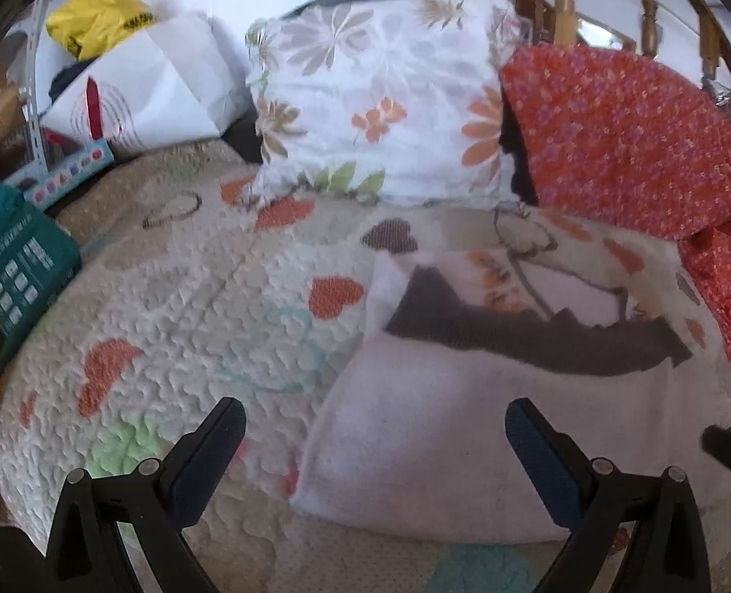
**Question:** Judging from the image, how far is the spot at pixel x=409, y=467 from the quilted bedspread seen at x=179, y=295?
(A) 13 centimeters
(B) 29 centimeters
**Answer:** B

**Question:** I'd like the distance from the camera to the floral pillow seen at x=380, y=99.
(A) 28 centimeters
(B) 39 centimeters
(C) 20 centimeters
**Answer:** B

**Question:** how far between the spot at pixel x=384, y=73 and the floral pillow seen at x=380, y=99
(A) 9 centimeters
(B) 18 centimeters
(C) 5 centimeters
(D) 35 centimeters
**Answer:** C

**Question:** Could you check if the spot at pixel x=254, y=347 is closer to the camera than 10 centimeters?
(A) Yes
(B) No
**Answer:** B

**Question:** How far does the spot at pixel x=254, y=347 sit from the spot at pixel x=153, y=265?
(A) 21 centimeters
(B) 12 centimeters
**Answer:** A

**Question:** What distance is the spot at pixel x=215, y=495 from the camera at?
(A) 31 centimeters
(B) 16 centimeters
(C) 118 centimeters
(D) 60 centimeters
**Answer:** B

